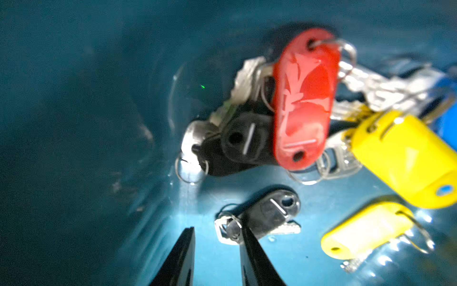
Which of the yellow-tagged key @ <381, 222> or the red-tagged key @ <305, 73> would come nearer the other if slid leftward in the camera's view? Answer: the yellow-tagged key
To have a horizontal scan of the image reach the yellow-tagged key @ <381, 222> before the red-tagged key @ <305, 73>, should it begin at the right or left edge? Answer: right
